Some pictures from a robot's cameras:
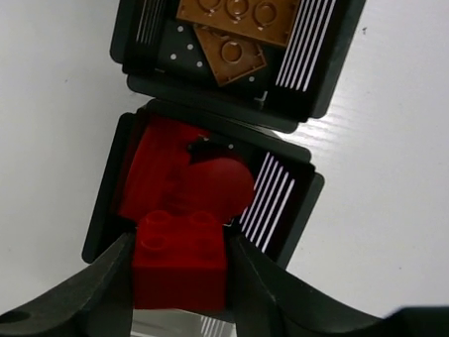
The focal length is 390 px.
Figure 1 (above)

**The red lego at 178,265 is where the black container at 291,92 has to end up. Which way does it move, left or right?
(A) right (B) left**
(B) left

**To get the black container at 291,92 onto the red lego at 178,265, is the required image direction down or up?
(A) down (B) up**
(A) down

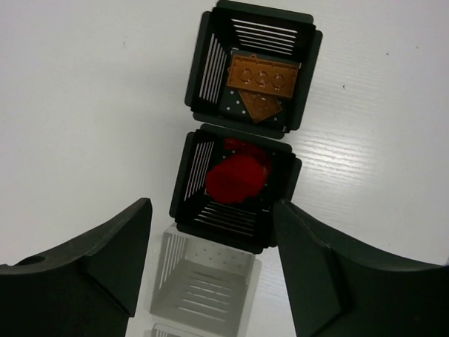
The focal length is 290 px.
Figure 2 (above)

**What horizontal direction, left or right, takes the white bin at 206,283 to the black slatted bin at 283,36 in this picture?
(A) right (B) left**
(A) right

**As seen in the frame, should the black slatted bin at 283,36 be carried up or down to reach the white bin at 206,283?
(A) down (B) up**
(A) down

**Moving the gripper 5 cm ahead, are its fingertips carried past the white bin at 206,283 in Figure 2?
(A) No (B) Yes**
(B) Yes

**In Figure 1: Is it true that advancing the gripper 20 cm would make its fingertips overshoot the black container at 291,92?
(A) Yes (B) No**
(A) Yes

